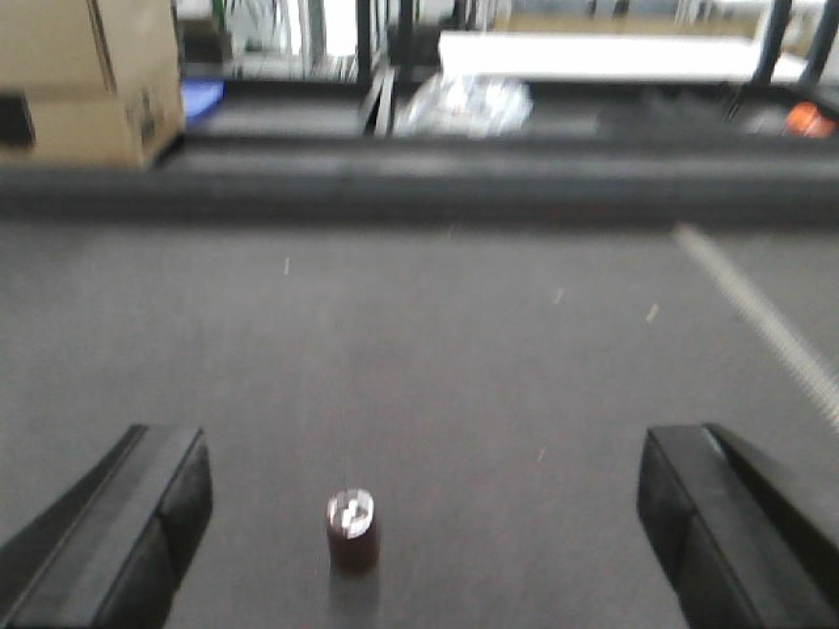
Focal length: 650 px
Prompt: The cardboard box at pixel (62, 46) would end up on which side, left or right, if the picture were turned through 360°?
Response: Left.

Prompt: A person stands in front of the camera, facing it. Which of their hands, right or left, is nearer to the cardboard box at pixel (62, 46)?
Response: Right.

